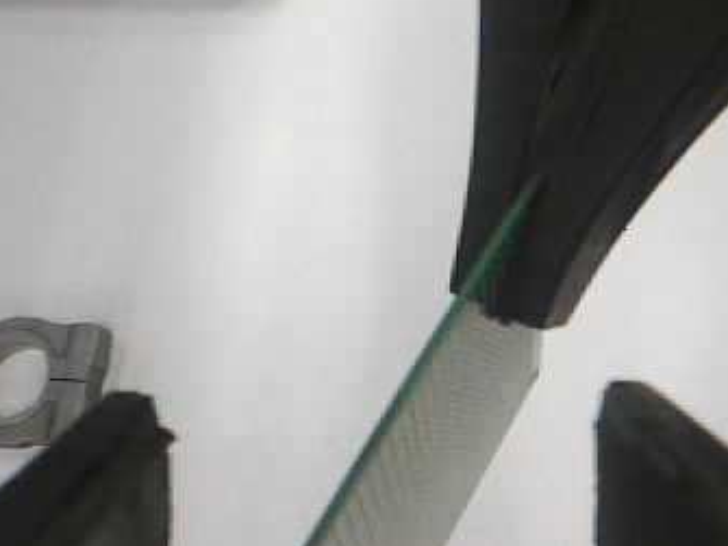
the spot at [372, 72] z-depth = 0.37 m
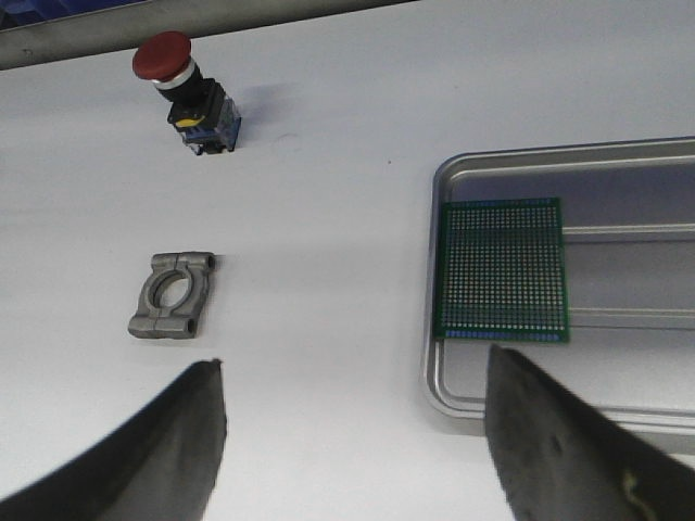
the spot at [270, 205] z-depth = 0.34 m
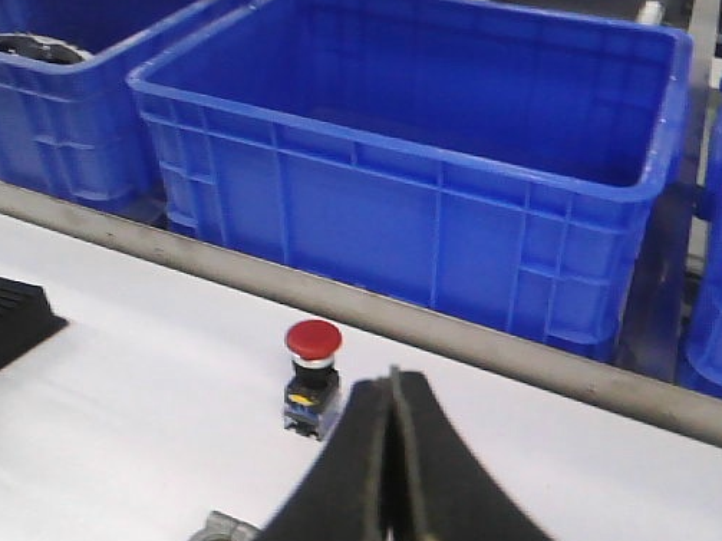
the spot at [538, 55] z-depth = 0.72 m
